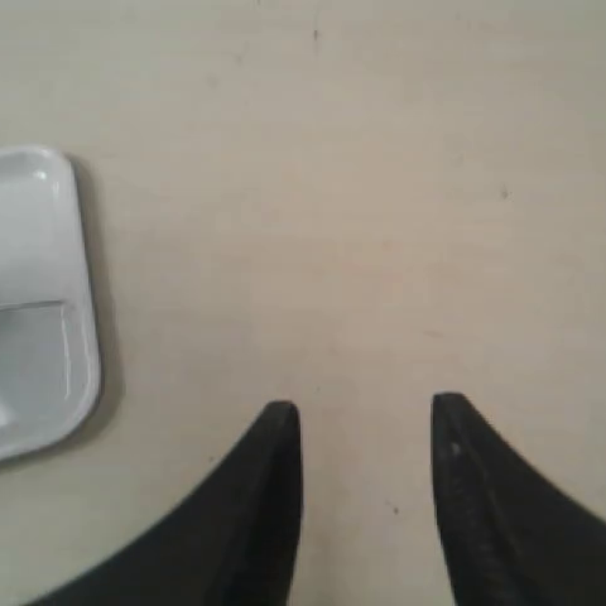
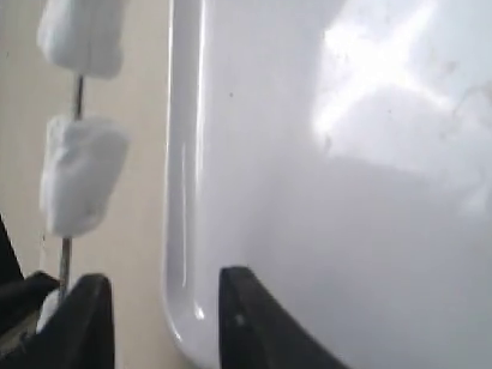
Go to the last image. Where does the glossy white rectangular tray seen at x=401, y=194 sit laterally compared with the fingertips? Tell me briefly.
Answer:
Just about 6.7 cm to the right.
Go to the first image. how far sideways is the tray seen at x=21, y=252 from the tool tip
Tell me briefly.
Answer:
Roughly 18.9 cm to the left.
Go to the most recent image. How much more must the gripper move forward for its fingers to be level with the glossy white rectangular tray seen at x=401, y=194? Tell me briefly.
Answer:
The glossy white rectangular tray seen at x=401, y=194 is 5.0 cm ahead.
